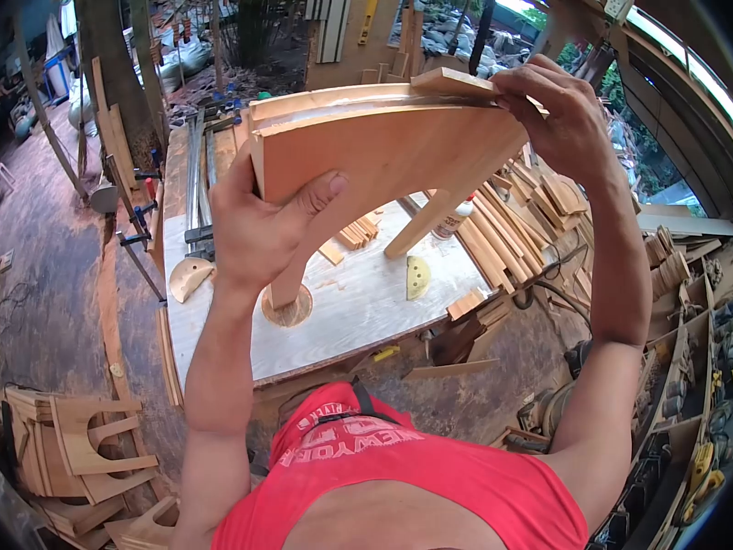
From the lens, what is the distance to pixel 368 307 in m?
0.662

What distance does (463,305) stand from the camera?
718mm

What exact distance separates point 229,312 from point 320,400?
42.7 cm

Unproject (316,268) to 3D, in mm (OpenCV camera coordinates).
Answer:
(-118, -15, 668)

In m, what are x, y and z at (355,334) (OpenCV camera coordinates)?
(-0.024, 0.134, 0.625)

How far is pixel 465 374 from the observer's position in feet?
4.944

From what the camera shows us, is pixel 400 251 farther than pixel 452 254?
No

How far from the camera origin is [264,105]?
0.443 ft

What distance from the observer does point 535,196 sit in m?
0.911

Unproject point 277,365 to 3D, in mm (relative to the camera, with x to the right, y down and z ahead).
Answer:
(-184, 190, 549)

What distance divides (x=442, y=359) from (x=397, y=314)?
0.897 meters

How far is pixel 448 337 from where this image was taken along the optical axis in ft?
3.988

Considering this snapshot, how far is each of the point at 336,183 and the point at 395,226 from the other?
603 mm

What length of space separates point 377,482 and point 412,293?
510 millimetres

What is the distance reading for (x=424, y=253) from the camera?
76.8 centimetres

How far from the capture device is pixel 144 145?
4.794ft

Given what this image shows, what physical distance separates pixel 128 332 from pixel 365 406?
1585 mm

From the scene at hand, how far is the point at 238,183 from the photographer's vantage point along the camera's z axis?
0.175 meters

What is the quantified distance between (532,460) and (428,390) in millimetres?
1371
